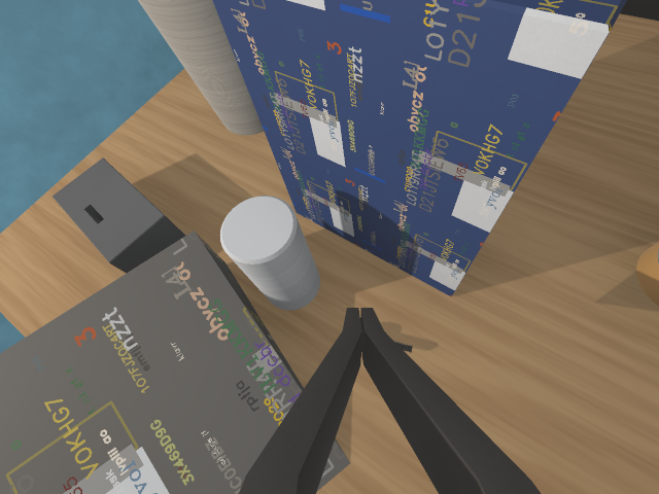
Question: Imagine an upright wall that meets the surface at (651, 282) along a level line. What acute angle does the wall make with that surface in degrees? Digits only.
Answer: 0

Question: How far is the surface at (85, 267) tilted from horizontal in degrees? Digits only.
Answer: 0

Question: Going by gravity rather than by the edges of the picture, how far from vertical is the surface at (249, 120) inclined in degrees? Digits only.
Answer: 6

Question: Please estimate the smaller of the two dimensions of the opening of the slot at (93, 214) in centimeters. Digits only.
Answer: 0.4

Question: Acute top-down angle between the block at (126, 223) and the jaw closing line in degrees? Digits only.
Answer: 41

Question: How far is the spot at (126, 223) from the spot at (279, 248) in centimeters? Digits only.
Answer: 11.5

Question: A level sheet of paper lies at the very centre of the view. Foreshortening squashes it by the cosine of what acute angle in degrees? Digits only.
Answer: 28

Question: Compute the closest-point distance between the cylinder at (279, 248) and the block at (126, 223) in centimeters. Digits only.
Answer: 6.1

